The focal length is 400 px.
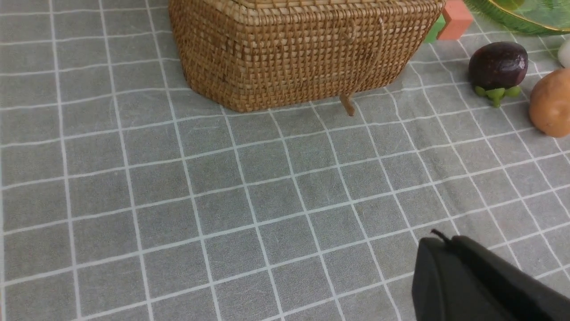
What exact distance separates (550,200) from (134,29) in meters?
0.50

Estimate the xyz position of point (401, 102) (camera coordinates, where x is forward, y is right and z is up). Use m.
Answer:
(0.481, 0.135, 0.075)

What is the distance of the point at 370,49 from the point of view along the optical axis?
39.7 centimetres

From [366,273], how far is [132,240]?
0.20 meters

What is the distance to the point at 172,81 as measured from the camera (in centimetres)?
42.0

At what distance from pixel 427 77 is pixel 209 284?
1.210 ft

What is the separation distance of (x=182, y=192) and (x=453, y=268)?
299 millimetres

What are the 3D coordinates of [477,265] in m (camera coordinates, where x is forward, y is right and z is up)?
(0.096, 0.045, -0.024)

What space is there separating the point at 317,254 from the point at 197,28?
227 millimetres

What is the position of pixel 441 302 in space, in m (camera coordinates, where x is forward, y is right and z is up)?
(0.083, 0.031, -0.028)

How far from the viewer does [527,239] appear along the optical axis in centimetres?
42.0

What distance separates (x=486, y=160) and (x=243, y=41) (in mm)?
309

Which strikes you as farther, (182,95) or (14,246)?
(182,95)

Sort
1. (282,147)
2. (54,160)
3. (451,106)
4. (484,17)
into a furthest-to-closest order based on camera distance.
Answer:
(484,17) > (451,106) > (282,147) > (54,160)

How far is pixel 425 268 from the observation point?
0.10m

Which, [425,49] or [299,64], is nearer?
[299,64]

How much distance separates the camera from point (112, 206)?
1.121 ft

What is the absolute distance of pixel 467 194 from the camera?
433mm

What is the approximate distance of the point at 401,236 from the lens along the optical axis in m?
0.39

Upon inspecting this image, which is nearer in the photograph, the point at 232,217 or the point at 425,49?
the point at 232,217

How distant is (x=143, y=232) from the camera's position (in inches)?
13.21

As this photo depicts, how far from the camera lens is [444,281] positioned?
0.290 ft

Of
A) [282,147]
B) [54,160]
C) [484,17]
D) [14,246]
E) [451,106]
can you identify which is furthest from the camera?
[484,17]
